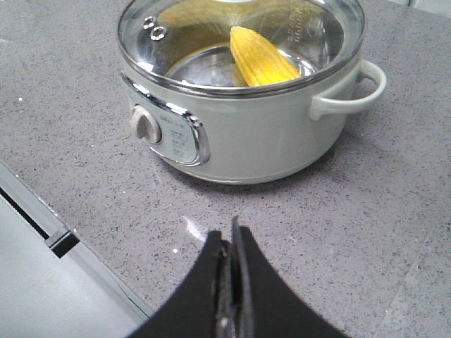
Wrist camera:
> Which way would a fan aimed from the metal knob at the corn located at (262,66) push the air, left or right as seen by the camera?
right
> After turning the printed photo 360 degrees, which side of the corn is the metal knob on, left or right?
left
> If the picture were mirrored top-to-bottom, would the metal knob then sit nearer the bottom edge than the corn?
no
